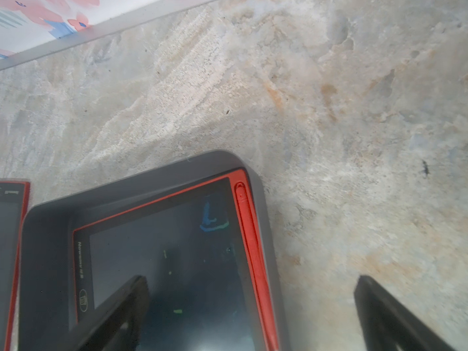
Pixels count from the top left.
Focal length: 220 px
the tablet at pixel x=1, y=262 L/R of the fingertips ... left
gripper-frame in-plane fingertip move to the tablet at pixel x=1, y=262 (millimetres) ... 355 left, 169 down
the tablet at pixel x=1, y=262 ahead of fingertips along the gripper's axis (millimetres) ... 152
